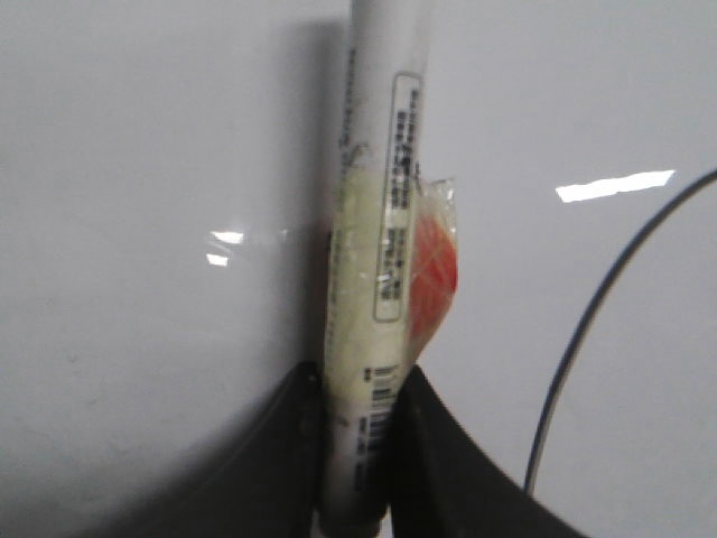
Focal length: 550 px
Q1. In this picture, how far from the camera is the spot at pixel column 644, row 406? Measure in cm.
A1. About 15.4cm.

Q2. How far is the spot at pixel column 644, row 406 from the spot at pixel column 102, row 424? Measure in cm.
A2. 13.7cm

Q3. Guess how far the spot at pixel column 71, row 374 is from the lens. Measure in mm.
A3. The camera is 104mm from the spot at pixel column 71, row 374.

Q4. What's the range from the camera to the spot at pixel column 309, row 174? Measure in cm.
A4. Close to 11.6cm.

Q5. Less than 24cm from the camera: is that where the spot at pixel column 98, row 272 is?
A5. Yes

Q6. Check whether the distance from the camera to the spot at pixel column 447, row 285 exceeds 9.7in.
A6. No

